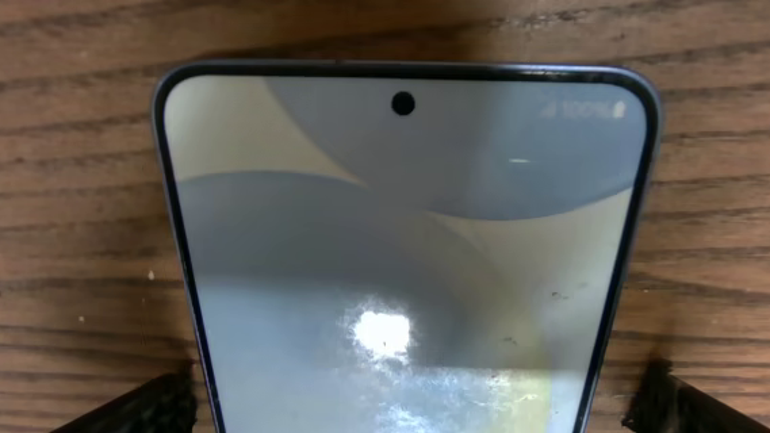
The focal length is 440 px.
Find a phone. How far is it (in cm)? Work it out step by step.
Location: (405, 196)
Opposite edges: (184, 274), (623, 274)
Size in pixels = 623 - 184 = 439 px
Physical size ≈ 7.8 cm
Depth = focal length * physical size / size in pixels = 440 * 7.8 / 439 = 7.8 cm
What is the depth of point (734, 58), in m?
0.068
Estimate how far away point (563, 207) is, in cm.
7.2
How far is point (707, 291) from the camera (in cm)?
8.5
